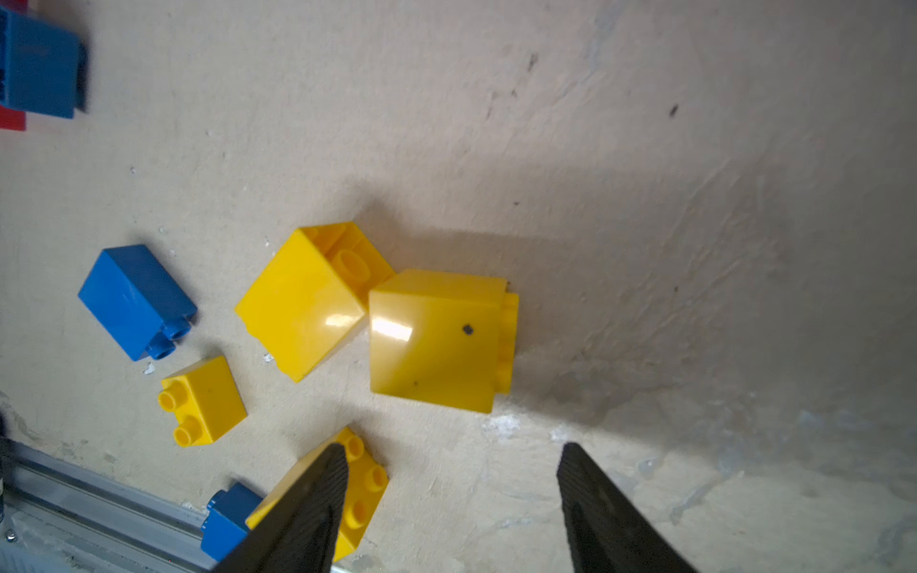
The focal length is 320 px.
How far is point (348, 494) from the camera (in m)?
0.128
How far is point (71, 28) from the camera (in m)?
0.134
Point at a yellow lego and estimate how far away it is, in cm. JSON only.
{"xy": [303, 303], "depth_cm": 10.0}
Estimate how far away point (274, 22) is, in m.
0.115
